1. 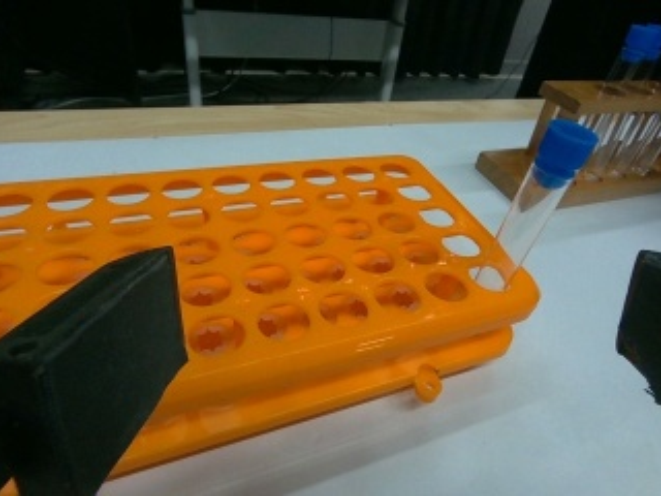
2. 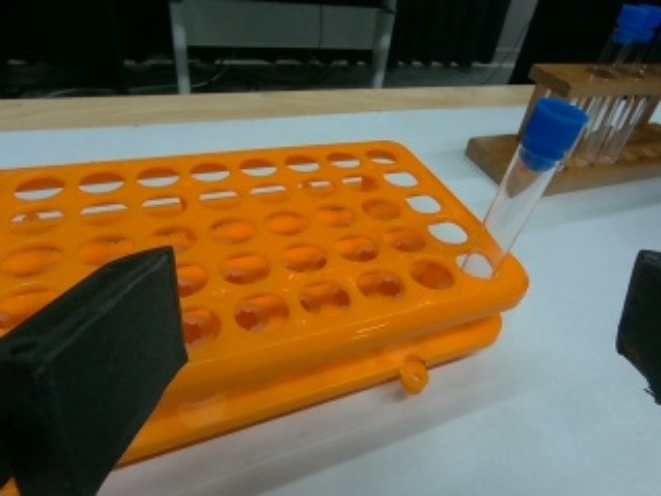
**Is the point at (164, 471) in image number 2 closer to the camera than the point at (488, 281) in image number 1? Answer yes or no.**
yes

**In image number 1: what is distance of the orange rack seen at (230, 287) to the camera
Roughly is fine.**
17 centimeters

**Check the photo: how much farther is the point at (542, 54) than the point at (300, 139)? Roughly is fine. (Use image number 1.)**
102 centimeters

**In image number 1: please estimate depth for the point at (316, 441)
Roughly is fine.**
18 centimeters

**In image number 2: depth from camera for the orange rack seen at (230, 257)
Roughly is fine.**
17 centimeters

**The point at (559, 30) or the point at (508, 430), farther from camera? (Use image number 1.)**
the point at (559, 30)

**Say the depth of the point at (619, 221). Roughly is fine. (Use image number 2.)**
31 centimeters

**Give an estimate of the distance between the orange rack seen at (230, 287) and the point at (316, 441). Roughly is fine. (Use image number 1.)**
7 centimeters

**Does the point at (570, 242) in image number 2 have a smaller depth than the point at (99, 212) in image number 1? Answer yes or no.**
no

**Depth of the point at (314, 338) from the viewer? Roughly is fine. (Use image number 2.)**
15 centimeters

